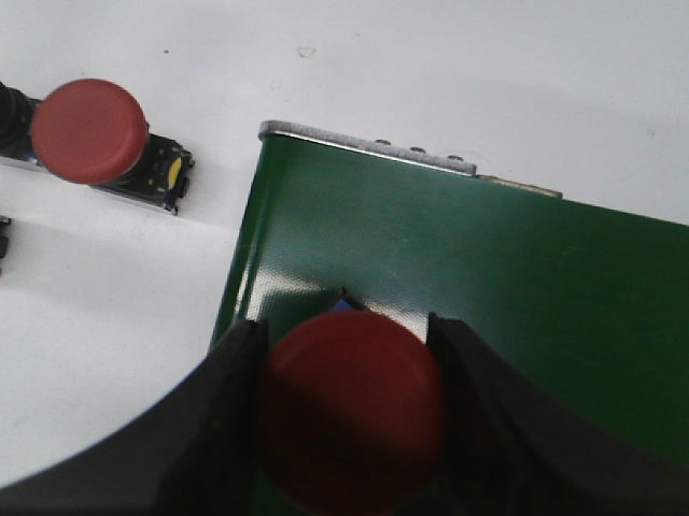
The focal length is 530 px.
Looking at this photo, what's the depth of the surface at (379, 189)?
Roughly 19.2 centimeters.
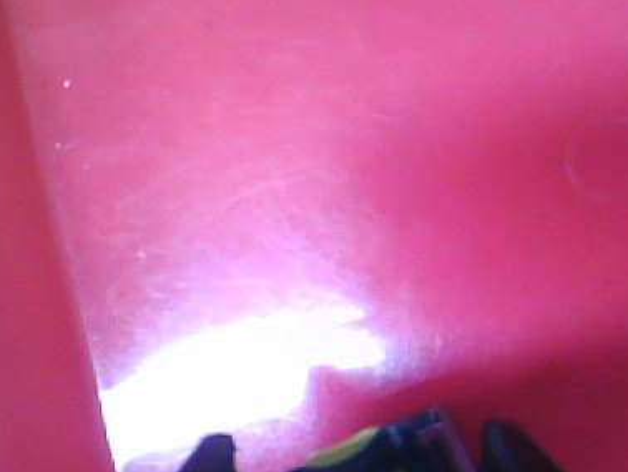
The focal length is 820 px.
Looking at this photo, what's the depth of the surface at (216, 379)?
Roughly 16.9 centimeters.
